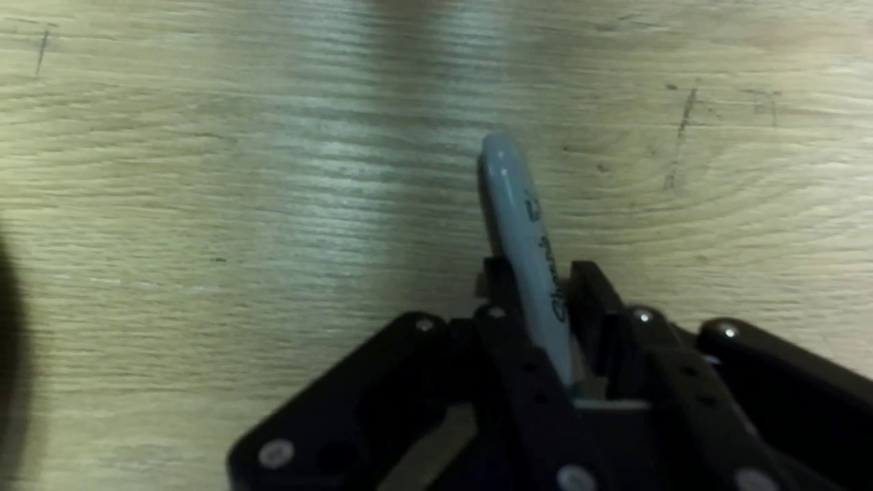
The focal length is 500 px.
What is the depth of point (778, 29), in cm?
20.4
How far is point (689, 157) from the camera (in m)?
0.191
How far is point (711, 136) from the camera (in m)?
0.193
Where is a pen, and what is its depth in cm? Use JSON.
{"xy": [516, 210], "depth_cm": 16.6}
